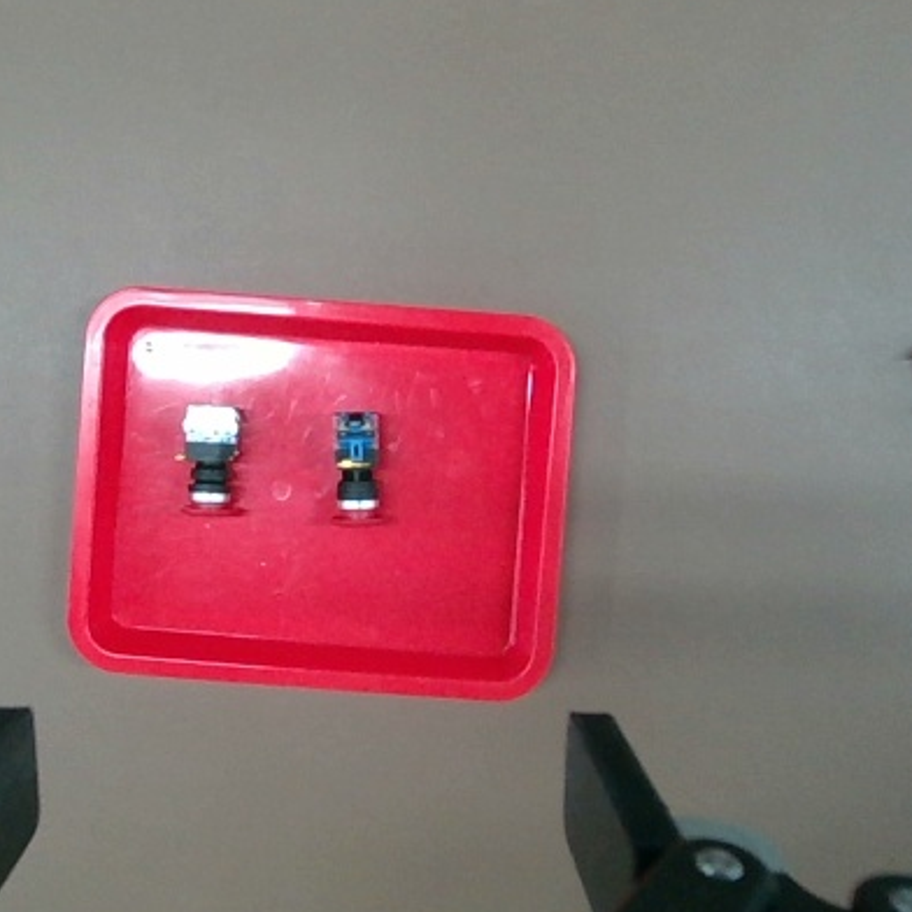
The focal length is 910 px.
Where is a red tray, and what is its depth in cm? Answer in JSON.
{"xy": [431, 601], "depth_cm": 64.7}
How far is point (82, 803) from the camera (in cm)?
64.9
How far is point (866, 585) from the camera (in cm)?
65.0
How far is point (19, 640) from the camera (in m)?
0.646
